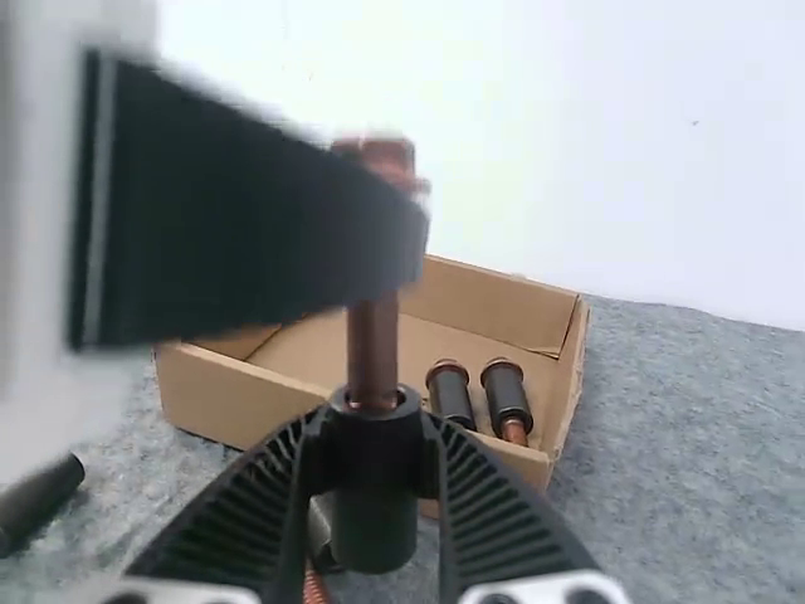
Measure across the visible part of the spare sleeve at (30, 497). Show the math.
True span ≈ 1.6 cm
Edge pixels: (17, 483), (50, 520)
Span in the image = sqrt((50 - 17)^2 + (520 - 483)^2) = 50 px
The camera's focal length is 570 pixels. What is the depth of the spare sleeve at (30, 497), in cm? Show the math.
Distance from the camera = focal length * true span / span in the image = 570 * 1.6 / 50 = 18.2 cm
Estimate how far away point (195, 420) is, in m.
0.228
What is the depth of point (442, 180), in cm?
41.1
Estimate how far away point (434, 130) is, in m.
0.397
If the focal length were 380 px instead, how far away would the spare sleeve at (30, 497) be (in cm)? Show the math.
Distance from the camera = focal length * true span / span in the image = 380 * 1.6 / 50 = 12.2 cm
